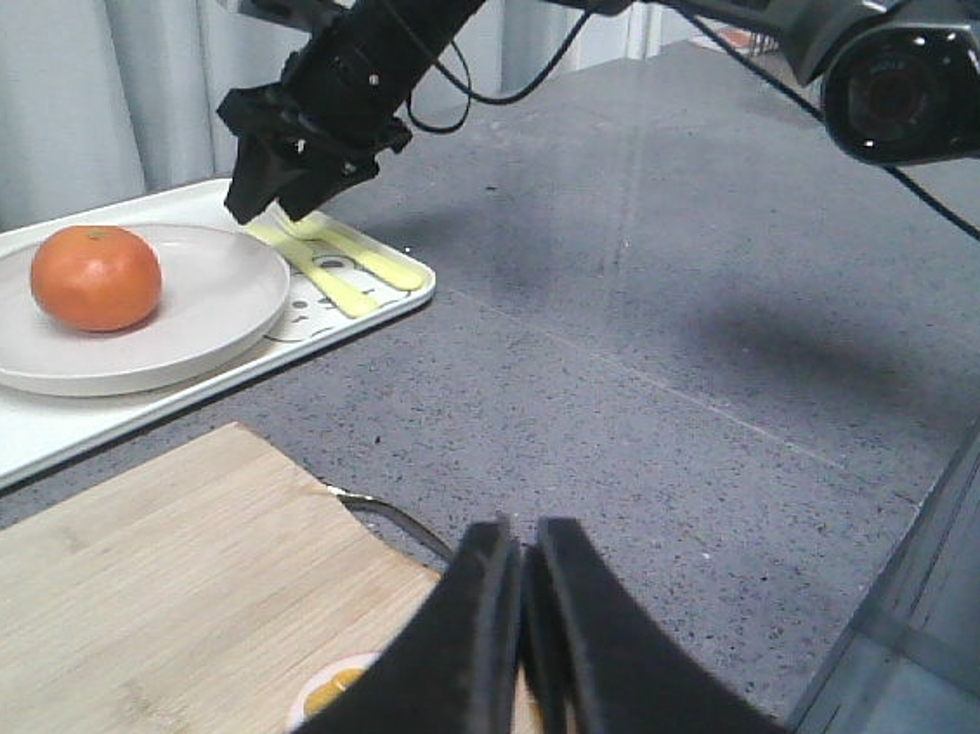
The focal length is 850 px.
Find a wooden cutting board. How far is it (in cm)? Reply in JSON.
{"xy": [122, 625], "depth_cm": 33.7}
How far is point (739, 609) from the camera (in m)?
0.38
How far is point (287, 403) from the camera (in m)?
0.49
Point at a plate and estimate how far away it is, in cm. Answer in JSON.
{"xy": [228, 304], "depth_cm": 57.1}
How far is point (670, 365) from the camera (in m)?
0.54
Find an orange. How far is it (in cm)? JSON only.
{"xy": [96, 278], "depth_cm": 49.4}
